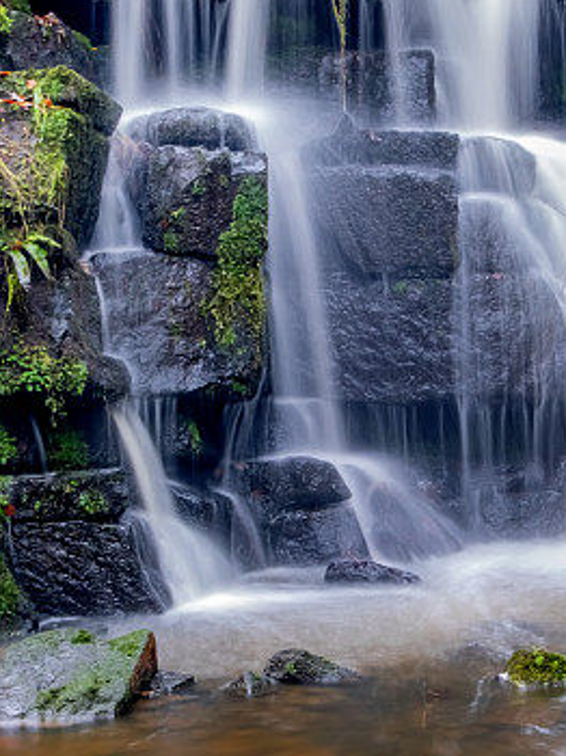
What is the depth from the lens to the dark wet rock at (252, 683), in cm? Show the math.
Edges: (226, 694), (270, 677)
True size across the view ≈ 20.2 cm
Size in pixels = √((270 − 226)² + (694 − 677)²) = 47 px
Focal length ≈ 990 px
Depth = focal length × true size ÷ size in pixels = 990 × 20.2 ÷ 47 = 425.5 cm
